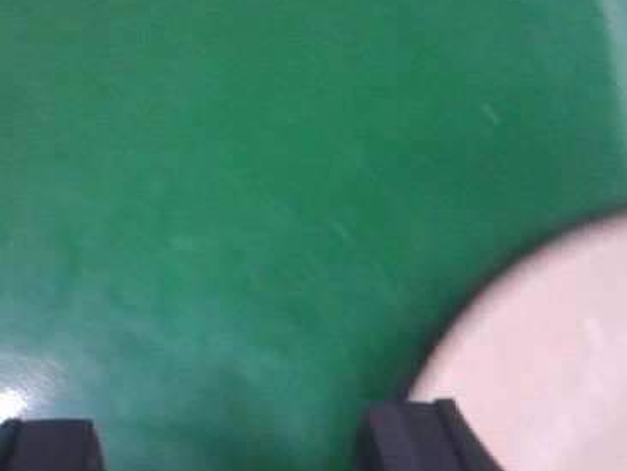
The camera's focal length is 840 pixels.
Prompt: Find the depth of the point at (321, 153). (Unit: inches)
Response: roughly 11.2 inches

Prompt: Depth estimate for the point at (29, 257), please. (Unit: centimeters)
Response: roughly 25.0 centimeters

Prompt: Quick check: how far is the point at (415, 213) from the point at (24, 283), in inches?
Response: roughly 5.0 inches

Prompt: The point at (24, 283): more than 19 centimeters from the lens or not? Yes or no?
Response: yes

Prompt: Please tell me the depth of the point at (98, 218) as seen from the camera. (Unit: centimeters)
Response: roughly 26.0 centimeters

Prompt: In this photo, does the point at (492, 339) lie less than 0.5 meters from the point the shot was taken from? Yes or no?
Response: yes

